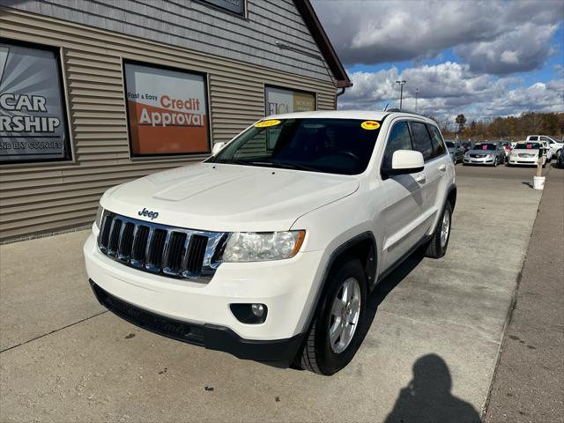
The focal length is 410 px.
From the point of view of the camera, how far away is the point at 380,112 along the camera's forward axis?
3.89m

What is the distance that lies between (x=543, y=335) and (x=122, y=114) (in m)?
6.67

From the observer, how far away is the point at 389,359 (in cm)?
293

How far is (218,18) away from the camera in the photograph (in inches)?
346

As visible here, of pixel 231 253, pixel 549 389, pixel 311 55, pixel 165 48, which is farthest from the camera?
pixel 311 55

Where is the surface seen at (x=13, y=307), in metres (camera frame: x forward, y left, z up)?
(3.70, 2.39, -0.86)

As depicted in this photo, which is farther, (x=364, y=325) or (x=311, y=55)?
(x=311, y=55)

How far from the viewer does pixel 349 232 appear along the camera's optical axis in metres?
2.56

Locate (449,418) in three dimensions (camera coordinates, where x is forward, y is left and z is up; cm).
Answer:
(237, -96, -118)

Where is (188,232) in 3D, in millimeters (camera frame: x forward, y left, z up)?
(2268, 513, -113)

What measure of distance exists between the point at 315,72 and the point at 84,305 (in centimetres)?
1027

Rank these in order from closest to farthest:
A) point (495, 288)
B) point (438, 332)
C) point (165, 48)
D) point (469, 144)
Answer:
point (438, 332) < point (495, 288) < point (165, 48) < point (469, 144)

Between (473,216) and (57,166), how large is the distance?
7549 mm

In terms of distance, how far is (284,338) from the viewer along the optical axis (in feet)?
7.23

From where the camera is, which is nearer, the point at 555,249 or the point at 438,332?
the point at 438,332

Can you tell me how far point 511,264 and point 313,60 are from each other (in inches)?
349

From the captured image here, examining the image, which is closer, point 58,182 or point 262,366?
point 262,366

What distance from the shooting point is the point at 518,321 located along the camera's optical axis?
357 cm

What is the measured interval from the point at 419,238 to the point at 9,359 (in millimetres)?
3663

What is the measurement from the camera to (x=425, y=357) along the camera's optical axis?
9.75 feet

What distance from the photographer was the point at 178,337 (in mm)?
2328

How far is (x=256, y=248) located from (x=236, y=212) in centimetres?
23

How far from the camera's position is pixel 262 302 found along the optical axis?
84.1 inches
